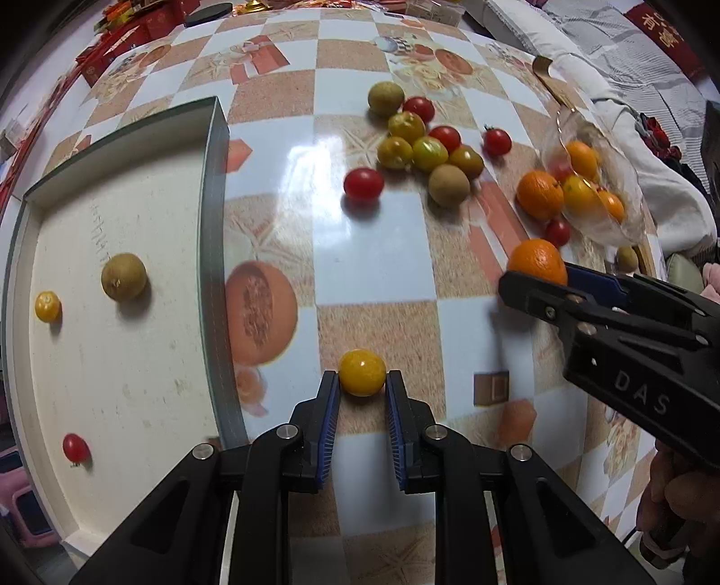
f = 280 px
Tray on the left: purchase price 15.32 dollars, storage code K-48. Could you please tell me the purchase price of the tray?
15.32 dollars

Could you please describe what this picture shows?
A gripper holds a small round yellow fruit over a table with a checked covering, with a tray on the left and other small fruits and oranges spread around.

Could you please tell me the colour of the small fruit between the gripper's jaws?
Yellow

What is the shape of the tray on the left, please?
Rectangular

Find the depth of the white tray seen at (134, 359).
approximately 11.5 centimeters

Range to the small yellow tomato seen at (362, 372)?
approximately 11.5 centimeters

